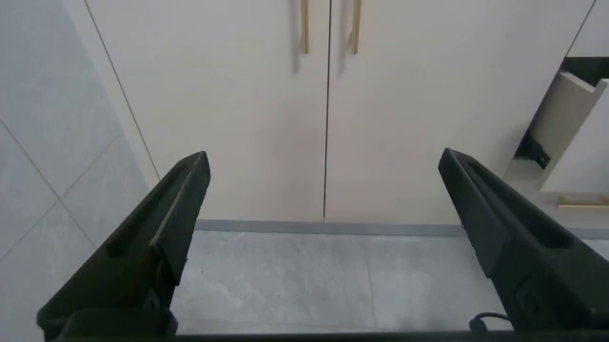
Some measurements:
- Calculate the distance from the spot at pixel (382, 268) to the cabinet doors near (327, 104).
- roughly 49.0 centimeters
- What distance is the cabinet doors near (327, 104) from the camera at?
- roughly 61.1 centimeters
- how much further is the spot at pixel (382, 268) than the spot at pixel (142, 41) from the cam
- roughly 31.1 centimeters
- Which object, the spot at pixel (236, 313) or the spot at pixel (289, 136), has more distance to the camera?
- the spot at pixel (236, 313)
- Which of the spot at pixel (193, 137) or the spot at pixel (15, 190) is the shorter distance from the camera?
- the spot at pixel (15, 190)
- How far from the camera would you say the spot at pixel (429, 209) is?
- roughly 78.6 centimeters
